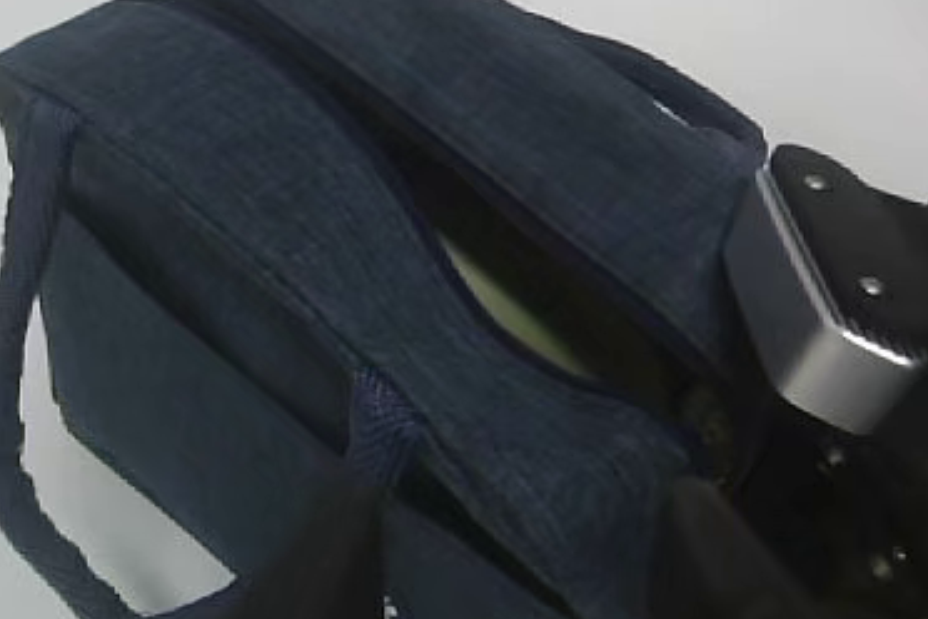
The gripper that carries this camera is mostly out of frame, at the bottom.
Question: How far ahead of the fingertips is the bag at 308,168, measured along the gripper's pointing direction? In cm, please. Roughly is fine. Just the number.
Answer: 18

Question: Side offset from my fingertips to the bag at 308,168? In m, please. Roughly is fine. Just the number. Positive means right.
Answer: -0.05

